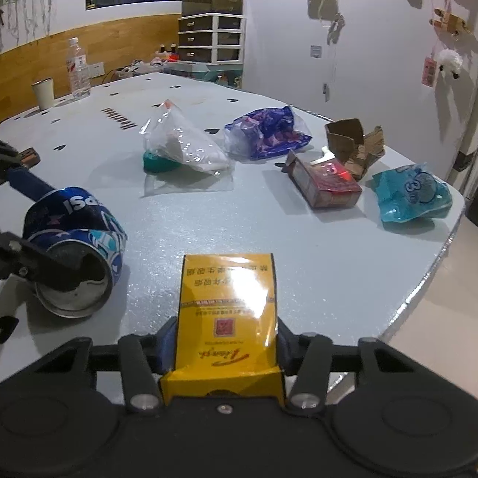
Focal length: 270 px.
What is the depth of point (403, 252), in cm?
21.8
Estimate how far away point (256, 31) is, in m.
1.02
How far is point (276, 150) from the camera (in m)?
0.34
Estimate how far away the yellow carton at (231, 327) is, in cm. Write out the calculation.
Actual span ≈ 4.5 cm
Edges: (176, 327), (277, 328)
Span in the image = √((277 - 176)² + (328 - 327)²) = 101 px
Depth = focal length × actual span / span in the image = 270 × 4.5 / 101 = 12.0 cm
